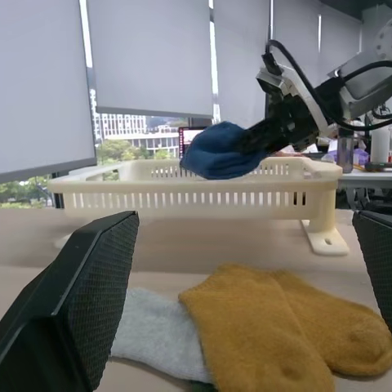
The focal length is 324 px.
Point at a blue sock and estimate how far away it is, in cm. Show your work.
Location: (220, 150)
Endpoints: (199, 176), (248, 131)
Size in pixels = √((248 - 199)² + (176 - 131)²) = 67 px
Actual size ≈ 7.3 cm
Distance from the camera = focal length × actual size / size in pixels = 324 × 7.3 / 67 = 35.3 cm
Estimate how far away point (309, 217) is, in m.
0.397
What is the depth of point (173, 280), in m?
0.332
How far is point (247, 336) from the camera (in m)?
0.213
